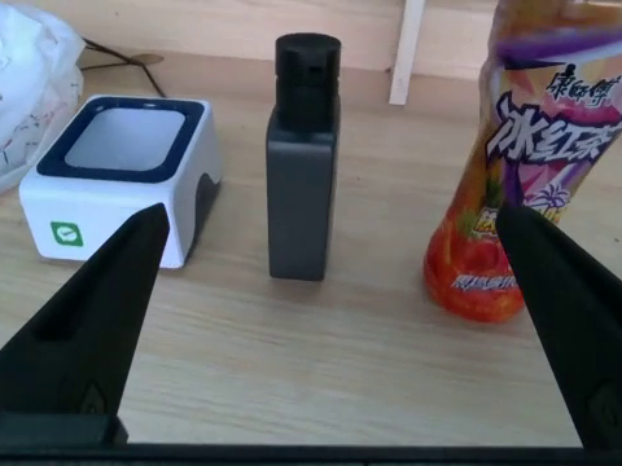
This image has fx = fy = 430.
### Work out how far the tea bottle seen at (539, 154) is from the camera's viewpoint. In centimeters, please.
17.6

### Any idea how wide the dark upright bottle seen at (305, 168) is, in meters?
0.034

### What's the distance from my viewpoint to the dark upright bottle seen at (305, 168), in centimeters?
20.8

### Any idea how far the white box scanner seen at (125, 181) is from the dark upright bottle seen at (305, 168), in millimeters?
112

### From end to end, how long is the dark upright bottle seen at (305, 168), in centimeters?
13.5

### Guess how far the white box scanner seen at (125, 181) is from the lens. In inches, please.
9.7

